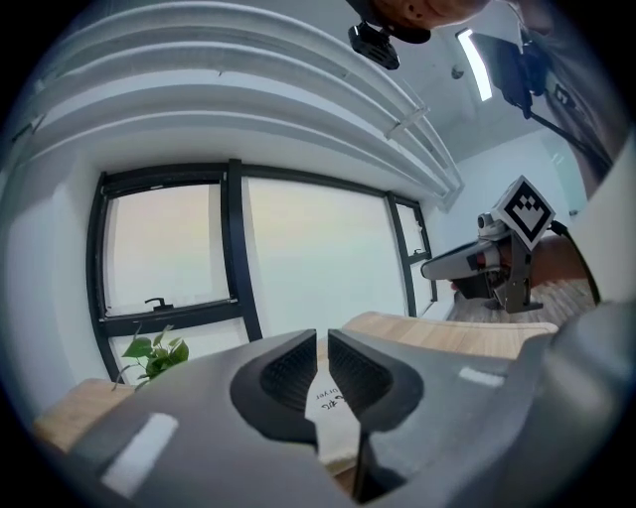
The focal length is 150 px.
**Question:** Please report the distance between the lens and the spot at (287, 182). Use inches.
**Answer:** 40.8 in.

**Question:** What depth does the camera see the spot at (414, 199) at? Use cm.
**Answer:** Around 201.1 cm.

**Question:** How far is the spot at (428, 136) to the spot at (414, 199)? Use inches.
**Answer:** Somewhere around 47.2 in.

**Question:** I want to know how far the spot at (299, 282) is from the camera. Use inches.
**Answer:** Approximately 38.7 in.

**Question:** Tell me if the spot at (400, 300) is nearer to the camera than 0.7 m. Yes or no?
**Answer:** No.

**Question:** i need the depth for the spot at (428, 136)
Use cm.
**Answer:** Roughly 93.8 cm.

